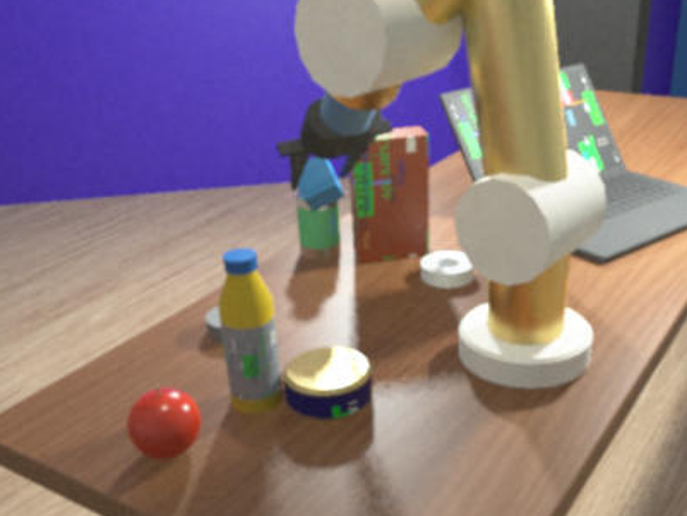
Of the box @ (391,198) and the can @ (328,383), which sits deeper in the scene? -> the box
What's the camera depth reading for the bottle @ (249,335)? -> about 74.4 cm
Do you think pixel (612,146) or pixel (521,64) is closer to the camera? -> pixel (521,64)
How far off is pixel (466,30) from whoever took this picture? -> about 72.6 cm
